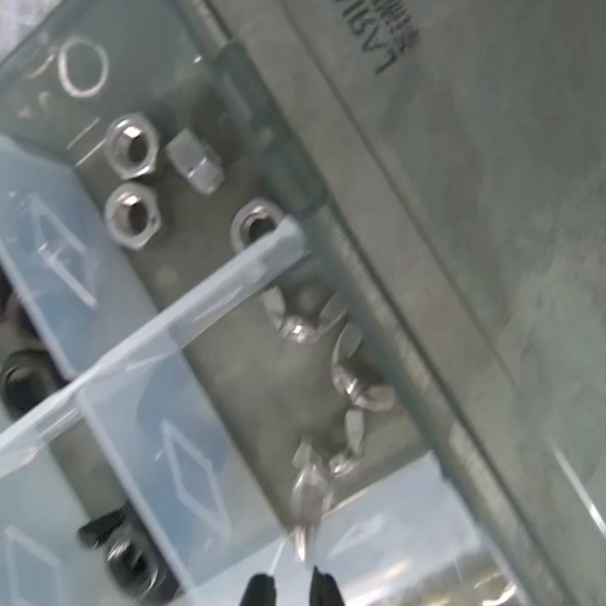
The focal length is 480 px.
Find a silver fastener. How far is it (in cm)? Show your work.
Pixel: (133, 138)
Opposite edges: (104, 154), (159, 138)
Apparent size = sqrt((159 - 104)**2 + (154 - 138)**2) = 57 px
True size ~ 1.9 cm
Depth = focal length * true size / apparent size = 480 * 1.9 / 57 = 16.0 cm
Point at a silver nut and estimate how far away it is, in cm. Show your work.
Pixel: (133, 205)
Opposite edges: (112, 238), (152, 191)
Apparent size = sqrt((152 - 112)**2 + (238 - 191)**2) = 62 px
True size ~ 2.0 cm
Depth = focal length * true size / apparent size = 480 * 2.0 / 62 = 15.5 cm
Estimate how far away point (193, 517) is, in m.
0.134
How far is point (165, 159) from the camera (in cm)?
16.3
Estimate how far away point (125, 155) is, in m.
0.161
